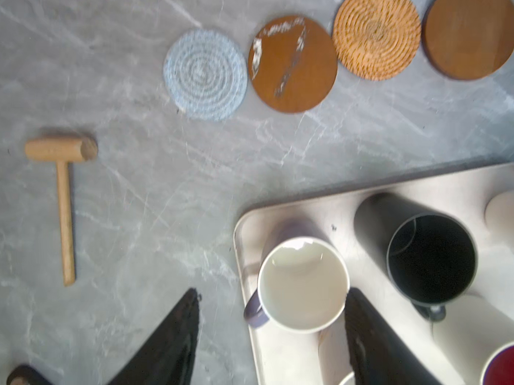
Input: What's the distance from my viewpoint to the small wooden mallet, in cm?
Output: 29.7 cm
Input: Tell me how far into the scene the glossy brown coaster near (293, 63) sits, measured from the camera. Answer in cm.
Output: 30.0 cm
Input: Does the glossy brown coaster near (293, 63) have a width larger than 5.8 cm? Answer yes or no.
Output: Yes
